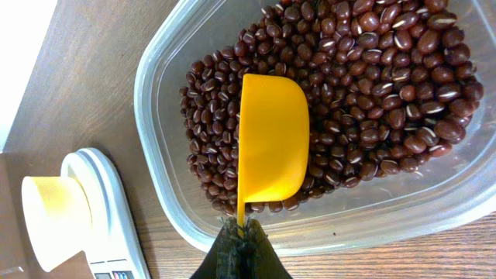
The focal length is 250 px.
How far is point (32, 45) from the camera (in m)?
0.49
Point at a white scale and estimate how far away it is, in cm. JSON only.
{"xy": [114, 255], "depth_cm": 32.4}
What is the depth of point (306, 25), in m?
0.11
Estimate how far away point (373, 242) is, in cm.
8.0
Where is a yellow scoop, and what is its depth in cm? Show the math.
Position in the image: (274, 124)
Edges: (272, 201), (275, 77)
Apparent size = sqrt((275 - 272)^2 + (201 - 77)^2) = 124 px
Actual size: about 5.4 cm
Depth = focal length * actual size / apparent size = 250 * 5.4 / 124 = 10.9 cm
